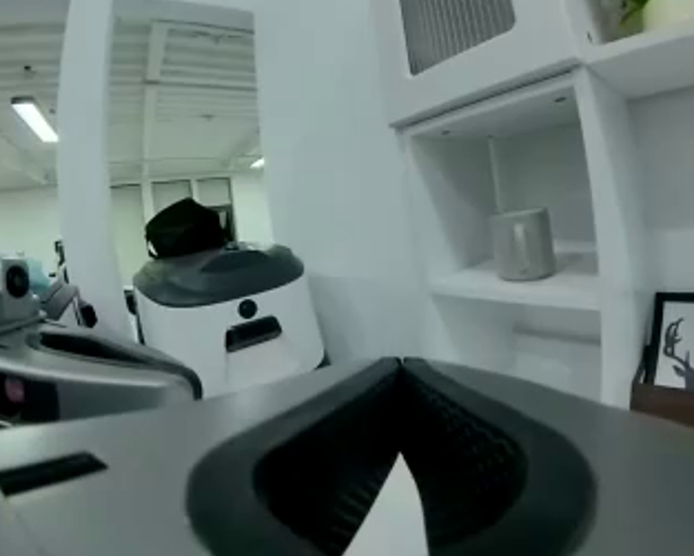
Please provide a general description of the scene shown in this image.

The image shows an indoor space viewed from a camera mounted on a gripper, whose dark jaws occupy the foreground. A pale shelving unit holding several items stands on the right, while rounded mechanical equipment stands on the left. Behind the equipment, an opening or mirror shows a room with ceiling lights.

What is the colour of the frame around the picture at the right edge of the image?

Black.

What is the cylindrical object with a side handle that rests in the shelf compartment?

It is a mug.

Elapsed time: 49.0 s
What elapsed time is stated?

49.0 seconds.

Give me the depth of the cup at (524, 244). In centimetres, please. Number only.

38.7

